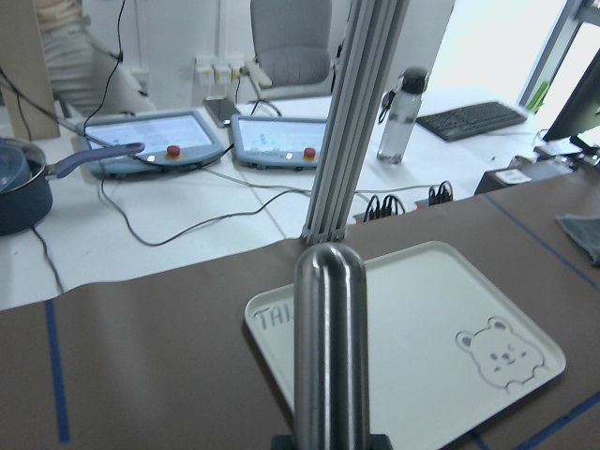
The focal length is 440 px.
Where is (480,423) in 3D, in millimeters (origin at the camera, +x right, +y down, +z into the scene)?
(207, 225, 500)

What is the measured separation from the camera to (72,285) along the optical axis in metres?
0.701

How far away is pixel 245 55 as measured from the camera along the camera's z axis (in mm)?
2554

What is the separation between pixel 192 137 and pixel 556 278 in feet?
2.699

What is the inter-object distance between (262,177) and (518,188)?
57.0 cm

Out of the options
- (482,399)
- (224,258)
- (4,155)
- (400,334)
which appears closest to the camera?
(482,399)

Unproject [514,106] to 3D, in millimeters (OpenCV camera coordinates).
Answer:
(782, -444, 1594)

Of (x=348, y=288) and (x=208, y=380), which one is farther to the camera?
(x=208, y=380)

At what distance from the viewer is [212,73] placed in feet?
8.032

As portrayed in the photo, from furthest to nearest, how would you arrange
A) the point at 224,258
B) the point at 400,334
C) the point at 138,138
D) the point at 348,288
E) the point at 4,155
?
1. the point at 138,138
2. the point at 4,155
3. the point at 224,258
4. the point at 400,334
5. the point at 348,288

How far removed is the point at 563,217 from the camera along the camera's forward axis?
87.9 cm

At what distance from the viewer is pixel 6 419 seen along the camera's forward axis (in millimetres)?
427

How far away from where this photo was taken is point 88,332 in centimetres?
51.8

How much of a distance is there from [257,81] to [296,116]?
28.93 inches

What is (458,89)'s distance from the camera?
65.74 inches

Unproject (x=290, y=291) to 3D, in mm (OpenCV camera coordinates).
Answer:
(-14, 89, 609)

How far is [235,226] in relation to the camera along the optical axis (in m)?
0.875

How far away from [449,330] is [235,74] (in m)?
2.254

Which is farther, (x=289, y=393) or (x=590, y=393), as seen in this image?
(x=590, y=393)

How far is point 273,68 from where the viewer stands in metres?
2.128

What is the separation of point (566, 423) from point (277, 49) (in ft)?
6.503

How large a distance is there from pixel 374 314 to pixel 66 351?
1.271ft

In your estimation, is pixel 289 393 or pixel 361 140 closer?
pixel 289 393
